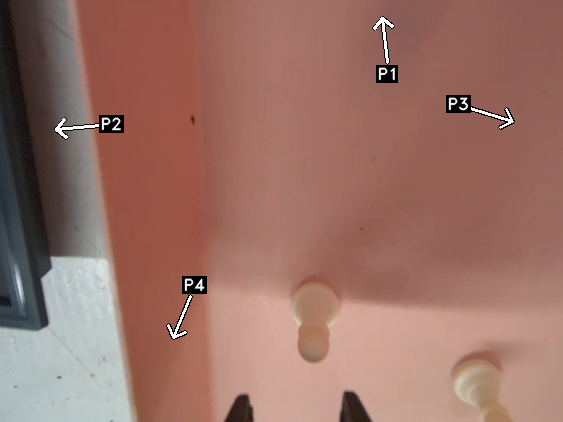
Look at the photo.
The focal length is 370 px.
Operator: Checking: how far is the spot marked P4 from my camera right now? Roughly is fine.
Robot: about 11 cm
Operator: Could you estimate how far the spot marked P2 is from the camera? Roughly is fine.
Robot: about 11 cm
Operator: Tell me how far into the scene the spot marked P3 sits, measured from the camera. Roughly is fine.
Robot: about 10 cm
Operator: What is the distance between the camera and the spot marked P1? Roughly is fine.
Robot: about 9 cm
